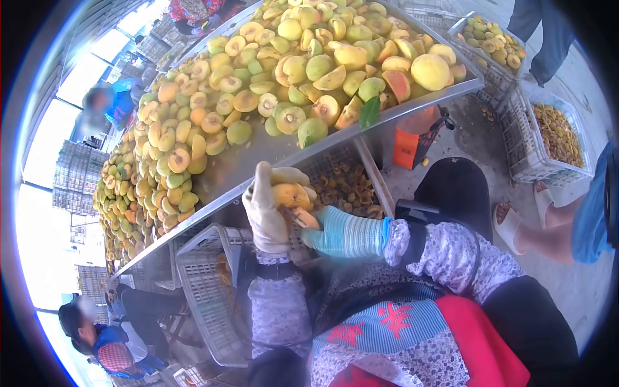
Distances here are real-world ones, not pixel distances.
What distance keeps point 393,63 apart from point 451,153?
0.553m

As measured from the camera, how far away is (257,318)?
0.904 ft

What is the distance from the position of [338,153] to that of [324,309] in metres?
0.623

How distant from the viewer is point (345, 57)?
1.003ft

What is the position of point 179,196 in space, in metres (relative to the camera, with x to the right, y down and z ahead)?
(-0.375, -0.008, 0.441)

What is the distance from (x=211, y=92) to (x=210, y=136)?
154mm

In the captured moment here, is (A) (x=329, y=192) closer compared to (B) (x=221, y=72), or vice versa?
(B) (x=221, y=72)

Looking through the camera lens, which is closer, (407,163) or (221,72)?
(221,72)

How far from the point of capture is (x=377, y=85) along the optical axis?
0.951 ft

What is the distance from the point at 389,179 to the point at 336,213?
0.537 m

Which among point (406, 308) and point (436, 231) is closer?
point (406, 308)

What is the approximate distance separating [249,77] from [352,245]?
0.493 metres

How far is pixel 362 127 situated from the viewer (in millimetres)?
315

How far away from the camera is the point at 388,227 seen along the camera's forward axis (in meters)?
0.241

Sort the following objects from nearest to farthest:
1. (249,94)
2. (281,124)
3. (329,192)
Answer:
(281,124), (249,94), (329,192)

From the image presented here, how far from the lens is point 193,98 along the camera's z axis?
0.435 m

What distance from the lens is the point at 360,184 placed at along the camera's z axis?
0.732 m

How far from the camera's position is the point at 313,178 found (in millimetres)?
835

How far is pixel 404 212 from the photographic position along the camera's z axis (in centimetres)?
26.9

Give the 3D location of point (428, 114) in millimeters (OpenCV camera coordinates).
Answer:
(394, -308, 590)

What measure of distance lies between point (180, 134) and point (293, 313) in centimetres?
51.3

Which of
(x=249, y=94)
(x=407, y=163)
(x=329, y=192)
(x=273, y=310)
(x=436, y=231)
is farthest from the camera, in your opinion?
(x=329, y=192)

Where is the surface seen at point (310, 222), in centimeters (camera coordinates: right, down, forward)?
(-1.2, 3.2, 28.3)
